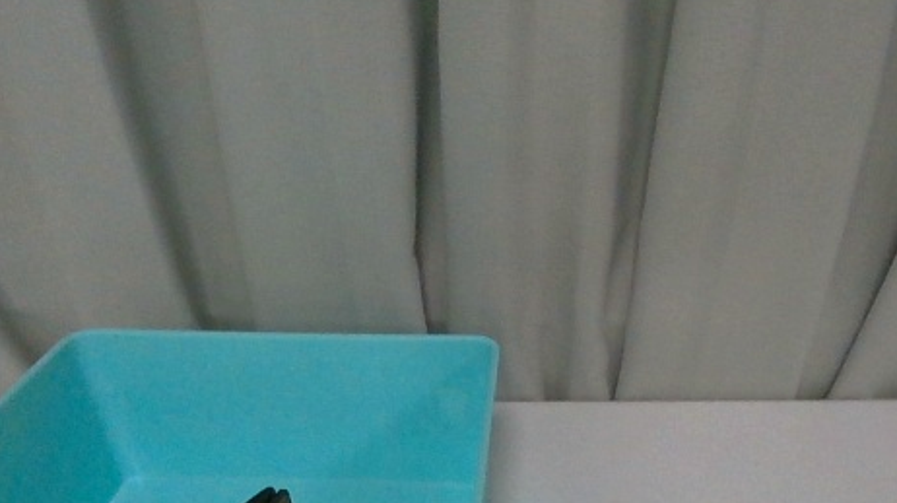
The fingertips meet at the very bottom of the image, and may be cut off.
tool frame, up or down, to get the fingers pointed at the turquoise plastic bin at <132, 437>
Shift down.

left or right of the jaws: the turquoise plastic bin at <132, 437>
It's left for the turquoise plastic bin at <132, 437>.

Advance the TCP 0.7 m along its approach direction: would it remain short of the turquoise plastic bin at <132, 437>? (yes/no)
no

